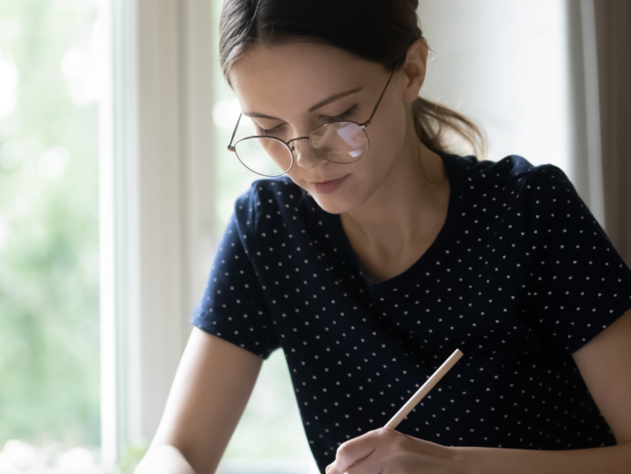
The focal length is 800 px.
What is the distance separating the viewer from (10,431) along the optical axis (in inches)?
77.9

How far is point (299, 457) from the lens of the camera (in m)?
2.27

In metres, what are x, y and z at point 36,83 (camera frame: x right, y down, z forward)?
(-0.71, -0.39, 2.05)

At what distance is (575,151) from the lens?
6.91 feet

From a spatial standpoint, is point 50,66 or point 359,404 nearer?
point 359,404

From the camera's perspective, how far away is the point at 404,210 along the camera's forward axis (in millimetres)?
1185

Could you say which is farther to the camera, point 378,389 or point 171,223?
point 171,223

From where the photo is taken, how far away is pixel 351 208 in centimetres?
105

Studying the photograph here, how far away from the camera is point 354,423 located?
3.80 ft

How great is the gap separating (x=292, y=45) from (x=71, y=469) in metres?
1.48

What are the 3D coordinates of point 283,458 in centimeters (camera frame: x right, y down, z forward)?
(-9, 63, 227)

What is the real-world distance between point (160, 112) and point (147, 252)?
38 cm

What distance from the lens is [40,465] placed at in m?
1.99

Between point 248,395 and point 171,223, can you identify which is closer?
point 248,395

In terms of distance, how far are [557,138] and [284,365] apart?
0.98 meters

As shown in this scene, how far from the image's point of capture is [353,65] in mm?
972

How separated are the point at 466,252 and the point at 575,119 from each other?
115cm

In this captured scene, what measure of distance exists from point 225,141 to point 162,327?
0.54m

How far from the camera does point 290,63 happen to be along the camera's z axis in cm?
95

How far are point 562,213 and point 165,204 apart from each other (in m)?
1.33

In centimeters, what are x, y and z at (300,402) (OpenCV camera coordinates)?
(-2, 25, 121)
